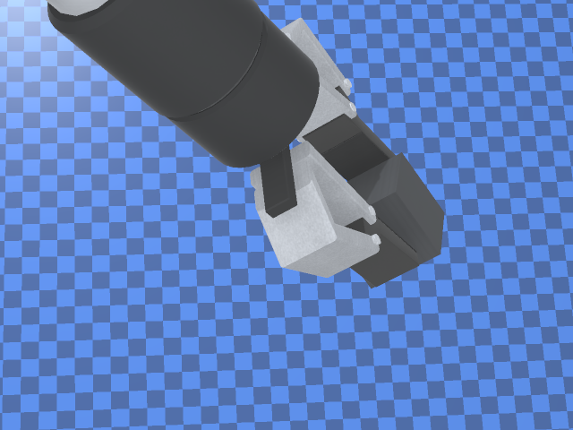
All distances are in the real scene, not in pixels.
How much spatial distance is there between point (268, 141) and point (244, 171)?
0.302 m

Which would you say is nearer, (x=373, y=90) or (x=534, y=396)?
(x=534, y=396)

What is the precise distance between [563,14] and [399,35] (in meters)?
0.108

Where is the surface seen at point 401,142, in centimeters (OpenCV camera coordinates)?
(7.0, -4.4, 85.7)

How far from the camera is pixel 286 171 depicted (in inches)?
21.30

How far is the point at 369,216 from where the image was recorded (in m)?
0.572

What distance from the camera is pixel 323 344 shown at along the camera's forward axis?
0.812 meters

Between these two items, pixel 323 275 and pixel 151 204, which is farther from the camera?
pixel 151 204

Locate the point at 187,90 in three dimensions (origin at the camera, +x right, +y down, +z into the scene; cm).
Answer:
(-3.6, -4.5, 51.3)

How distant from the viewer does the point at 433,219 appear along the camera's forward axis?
62.5cm

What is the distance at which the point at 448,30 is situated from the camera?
88.4 cm

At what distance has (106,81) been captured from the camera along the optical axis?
853 mm

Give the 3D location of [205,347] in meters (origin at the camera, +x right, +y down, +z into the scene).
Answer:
(-0.047, 0.076, 0.805)

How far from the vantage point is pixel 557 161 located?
0.862m

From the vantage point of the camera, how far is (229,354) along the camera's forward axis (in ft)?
2.642

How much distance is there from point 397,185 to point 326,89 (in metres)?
0.052

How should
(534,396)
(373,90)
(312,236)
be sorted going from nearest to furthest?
(312,236) → (534,396) → (373,90)

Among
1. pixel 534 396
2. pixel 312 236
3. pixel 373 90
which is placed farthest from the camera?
pixel 373 90

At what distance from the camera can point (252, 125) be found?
0.533m

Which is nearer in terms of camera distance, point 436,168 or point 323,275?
point 323,275

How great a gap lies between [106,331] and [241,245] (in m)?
0.093

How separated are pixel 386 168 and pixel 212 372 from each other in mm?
225

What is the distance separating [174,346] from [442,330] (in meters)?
0.157
